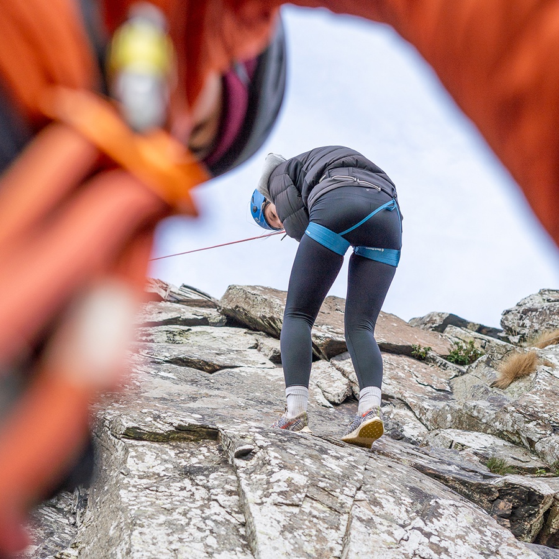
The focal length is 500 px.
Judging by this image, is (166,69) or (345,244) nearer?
(166,69)

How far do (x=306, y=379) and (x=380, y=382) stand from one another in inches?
17.3

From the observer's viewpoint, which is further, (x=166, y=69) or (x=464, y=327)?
(x=464, y=327)

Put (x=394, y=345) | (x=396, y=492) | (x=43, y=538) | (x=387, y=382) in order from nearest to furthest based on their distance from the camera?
(x=43, y=538) → (x=396, y=492) → (x=387, y=382) → (x=394, y=345)

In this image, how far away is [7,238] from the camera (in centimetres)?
68

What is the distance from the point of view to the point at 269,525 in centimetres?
188

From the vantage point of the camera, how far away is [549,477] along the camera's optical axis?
4336 mm

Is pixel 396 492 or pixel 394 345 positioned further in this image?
pixel 394 345

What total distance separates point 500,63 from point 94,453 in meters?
1.16

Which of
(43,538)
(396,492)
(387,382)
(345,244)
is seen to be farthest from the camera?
(387,382)

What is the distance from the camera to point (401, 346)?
25.4 feet

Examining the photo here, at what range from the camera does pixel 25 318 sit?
2.18ft

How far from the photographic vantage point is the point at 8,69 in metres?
0.71

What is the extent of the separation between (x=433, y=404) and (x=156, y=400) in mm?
3657

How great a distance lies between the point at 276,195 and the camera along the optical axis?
3.31 m

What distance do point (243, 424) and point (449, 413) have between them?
145 inches

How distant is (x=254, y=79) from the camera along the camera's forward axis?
97 centimetres

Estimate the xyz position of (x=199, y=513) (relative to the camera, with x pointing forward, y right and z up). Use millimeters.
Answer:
(1960, -312, -915)

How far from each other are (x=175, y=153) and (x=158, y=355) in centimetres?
510

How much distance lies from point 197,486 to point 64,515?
0.60m

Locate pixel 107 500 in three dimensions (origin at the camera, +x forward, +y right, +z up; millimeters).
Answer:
(2080, -713, -920)

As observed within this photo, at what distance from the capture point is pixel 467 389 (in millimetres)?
6758

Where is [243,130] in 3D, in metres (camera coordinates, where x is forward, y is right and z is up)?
(0.98, -0.07, 0.29)
